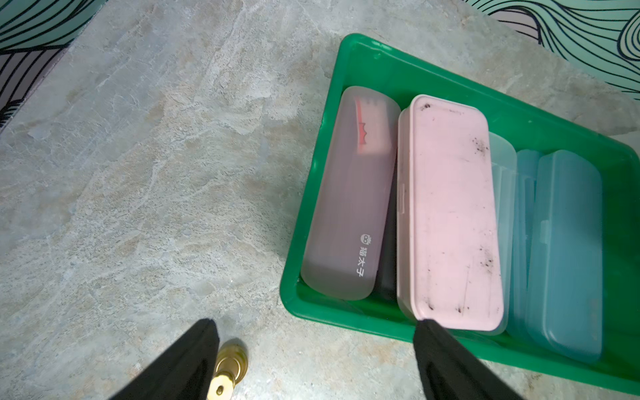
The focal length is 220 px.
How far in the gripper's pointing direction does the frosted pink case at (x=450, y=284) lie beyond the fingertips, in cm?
Around 8.1 cm.
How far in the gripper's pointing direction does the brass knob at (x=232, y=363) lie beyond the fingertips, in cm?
Around 4.5 cm.
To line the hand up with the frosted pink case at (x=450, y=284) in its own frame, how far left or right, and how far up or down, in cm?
11.6 cm to the right; 6.0 cm down.
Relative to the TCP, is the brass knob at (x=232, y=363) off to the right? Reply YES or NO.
NO.
